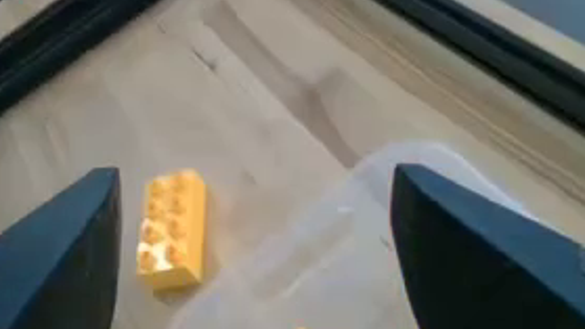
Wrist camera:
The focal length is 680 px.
the yellow-orange block at x=170, y=252 observed depth: 37 centimetres
the yellow-orange block at x=170, y=252 width (real): 4 centimetres
the yellow-orange block at x=170, y=252 real-world length: 7 centimetres
